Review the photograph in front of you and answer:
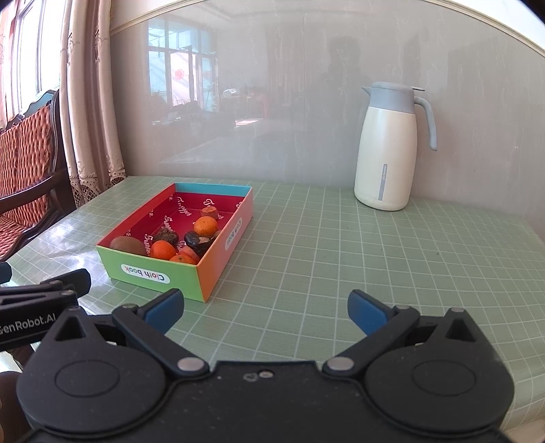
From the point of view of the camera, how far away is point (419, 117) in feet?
1.50

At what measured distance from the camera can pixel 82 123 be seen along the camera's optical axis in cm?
55.7

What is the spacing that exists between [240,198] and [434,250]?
351mm

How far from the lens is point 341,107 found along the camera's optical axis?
0.51 meters

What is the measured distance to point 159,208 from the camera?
42.3 cm

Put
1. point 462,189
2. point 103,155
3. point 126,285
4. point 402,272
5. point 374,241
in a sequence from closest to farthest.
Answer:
1. point 126,285
2. point 402,272
3. point 374,241
4. point 462,189
5. point 103,155

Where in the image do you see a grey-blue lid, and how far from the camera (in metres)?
[391, 100], 0.378 metres

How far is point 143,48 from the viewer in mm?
534

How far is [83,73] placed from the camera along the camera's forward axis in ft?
1.61

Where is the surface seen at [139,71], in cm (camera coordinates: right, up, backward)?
(-38.1, 48.1, -57.3)

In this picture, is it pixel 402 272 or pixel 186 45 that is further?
pixel 186 45

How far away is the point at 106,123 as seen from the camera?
23.75 inches

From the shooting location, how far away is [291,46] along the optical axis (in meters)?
0.47

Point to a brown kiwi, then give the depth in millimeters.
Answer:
[127, 244], 299 millimeters

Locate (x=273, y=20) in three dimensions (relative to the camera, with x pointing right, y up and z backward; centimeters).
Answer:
(1.4, 49.3, -43.9)

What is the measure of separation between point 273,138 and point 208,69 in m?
0.26

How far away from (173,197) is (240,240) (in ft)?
0.56

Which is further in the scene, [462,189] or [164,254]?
[462,189]

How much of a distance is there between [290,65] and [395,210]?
0.40 metres
